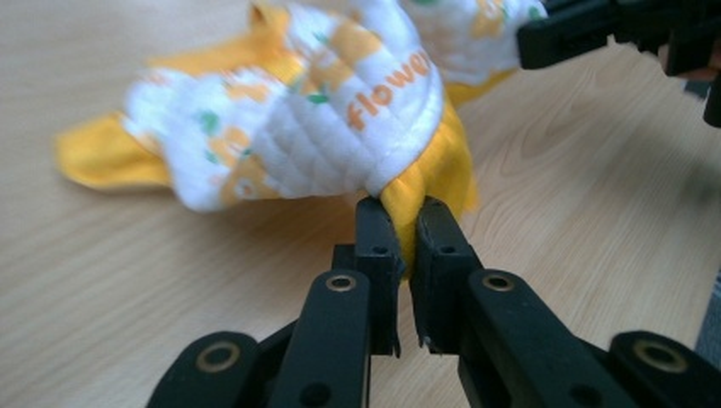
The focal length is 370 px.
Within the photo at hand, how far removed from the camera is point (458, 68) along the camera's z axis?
18.0 centimetres

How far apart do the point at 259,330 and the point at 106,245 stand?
8.3 centimetres

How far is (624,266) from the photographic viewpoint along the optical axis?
21.4 centimetres

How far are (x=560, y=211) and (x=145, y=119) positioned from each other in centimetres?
23.4

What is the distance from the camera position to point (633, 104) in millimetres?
318

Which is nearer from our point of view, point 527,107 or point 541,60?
point 541,60

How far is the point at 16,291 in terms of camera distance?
15.3cm

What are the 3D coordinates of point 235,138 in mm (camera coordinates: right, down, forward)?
(-56, -29, 164)

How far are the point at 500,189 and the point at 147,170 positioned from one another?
202 millimetres

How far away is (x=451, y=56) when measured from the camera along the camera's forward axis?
0.173 metres

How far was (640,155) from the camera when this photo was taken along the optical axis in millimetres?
278

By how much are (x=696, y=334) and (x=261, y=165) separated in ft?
0.783

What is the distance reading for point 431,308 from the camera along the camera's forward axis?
7.1 cm

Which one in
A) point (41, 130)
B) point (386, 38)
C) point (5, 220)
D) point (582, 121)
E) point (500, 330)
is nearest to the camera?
point (500, 330)

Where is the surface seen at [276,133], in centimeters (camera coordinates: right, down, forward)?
(-2.9, -2.5, 12.8)

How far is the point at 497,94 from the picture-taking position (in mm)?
293

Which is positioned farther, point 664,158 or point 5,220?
point 664,158

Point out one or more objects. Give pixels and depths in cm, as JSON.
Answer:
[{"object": "garment", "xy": [323, 128], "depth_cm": 10.7}]
